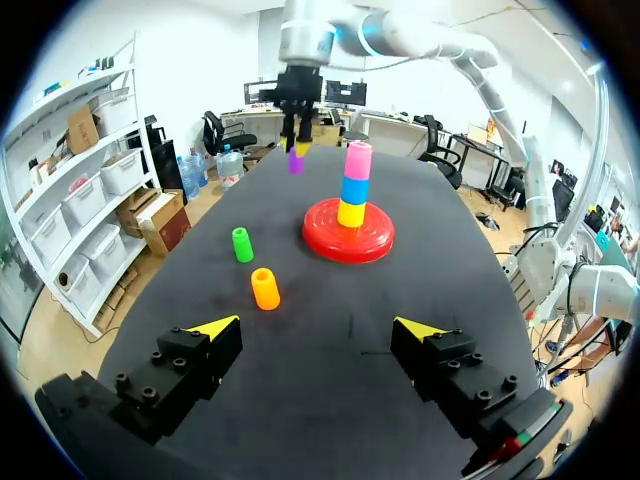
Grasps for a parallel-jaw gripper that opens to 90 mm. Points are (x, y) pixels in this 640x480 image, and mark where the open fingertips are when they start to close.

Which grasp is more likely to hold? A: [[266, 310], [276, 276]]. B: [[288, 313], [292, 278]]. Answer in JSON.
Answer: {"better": "A", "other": "misses"}

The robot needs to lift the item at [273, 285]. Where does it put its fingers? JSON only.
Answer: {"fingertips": [[247, 297], [284, 287]]}

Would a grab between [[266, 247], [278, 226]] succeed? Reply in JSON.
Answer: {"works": false, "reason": "misses"}

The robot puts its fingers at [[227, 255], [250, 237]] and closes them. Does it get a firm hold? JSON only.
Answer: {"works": true}

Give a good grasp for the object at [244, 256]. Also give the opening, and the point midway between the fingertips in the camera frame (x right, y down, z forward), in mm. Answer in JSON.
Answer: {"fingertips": [[229, 252], [257, 244]], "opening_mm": 47, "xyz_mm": [-134, 7, 321]}

